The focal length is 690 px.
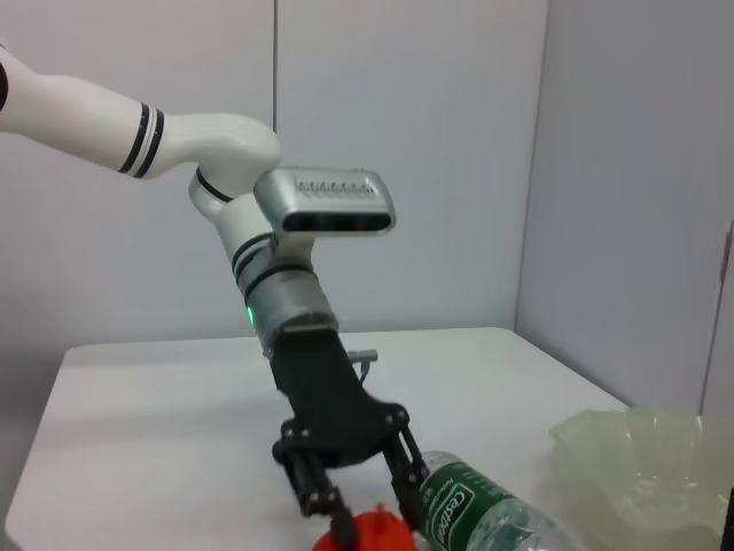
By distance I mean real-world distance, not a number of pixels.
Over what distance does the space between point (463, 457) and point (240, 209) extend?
0.975 feet

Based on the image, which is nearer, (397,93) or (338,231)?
(338,231)

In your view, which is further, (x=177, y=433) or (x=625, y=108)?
(x=625, y=108)

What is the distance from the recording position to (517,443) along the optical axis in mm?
665

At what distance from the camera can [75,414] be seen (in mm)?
671

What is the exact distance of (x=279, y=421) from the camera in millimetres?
680

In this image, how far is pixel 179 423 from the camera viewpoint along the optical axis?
2.189ft

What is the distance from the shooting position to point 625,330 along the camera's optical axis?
30.53 inches

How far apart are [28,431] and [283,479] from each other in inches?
18.46

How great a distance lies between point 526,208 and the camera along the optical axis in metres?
0.998

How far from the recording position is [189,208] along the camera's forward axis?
2.848 feet

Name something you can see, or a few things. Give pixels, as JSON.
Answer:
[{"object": "orange", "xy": [373, 537]}]

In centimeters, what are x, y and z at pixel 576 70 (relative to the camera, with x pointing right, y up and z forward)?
(24.9, 25.5, 86.6)

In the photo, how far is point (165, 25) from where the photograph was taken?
80.3 centimetres

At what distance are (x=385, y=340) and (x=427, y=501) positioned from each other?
47.3 cm

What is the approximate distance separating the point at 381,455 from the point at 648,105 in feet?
1.482

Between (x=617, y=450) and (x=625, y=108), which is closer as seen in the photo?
(x=617, y=450)

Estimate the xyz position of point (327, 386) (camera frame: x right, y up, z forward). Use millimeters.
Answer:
(-31, -71, 453)
